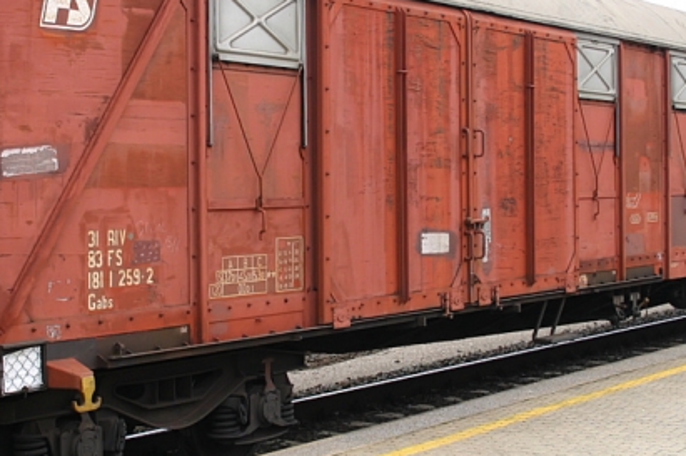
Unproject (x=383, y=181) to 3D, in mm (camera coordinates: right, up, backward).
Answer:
(292, 343, -8424)

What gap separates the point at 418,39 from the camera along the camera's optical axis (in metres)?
8.72

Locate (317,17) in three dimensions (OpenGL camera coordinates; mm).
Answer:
(-170, 1432, -7780)

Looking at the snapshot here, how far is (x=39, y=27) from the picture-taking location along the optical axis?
5.99m

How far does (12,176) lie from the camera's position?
587cm

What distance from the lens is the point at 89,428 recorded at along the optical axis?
255 inches

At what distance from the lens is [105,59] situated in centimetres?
635

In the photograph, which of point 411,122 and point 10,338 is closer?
point 10,338

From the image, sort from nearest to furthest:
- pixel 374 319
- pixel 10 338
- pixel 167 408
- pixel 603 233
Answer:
pixel 10 338
pixel 167 408
pixel 374 319
pixel 603 233

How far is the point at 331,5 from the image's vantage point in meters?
7.84

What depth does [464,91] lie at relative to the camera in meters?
9.24

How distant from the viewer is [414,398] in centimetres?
1044

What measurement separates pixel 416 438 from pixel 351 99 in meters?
2.37

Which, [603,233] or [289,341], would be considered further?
[603,233]

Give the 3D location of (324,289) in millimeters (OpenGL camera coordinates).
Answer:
(-126, -417, -7849)

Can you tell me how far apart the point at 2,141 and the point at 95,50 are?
2.66 feet

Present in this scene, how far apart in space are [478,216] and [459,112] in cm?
87

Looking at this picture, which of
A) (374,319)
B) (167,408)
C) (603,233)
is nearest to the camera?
(167,408)

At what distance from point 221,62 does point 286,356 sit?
2101 millimetres

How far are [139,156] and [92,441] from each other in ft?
5.33

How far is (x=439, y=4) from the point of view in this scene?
29.8ft

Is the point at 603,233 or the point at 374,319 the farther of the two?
the point at 603,233

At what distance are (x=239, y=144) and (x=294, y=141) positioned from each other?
1.81ft
